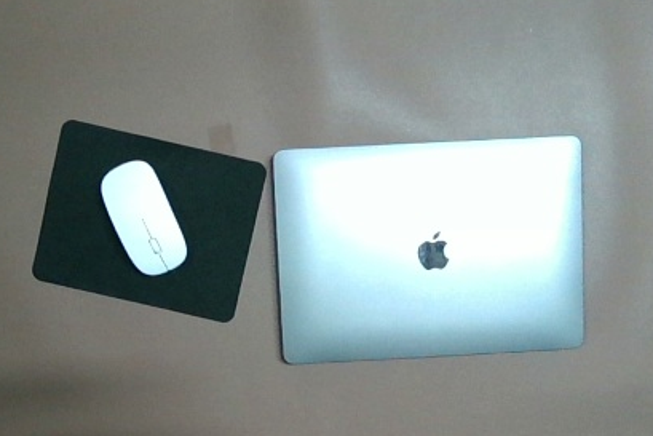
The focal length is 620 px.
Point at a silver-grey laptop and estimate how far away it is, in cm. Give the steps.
Position in the image: (419, 249)
Opposite edges: (279, 257), (582, 242)
Size in pixels = sqrt((582 - 279)^2 + (257 - 242)^2) = 303 px
True size: about 30.2 cm
Depth = focal length * true size / size in pixels = 620 * 30.2 / 303 = 61.8 cm
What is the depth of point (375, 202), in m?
0.608
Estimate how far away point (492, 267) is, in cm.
61.3
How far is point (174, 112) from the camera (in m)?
0.608
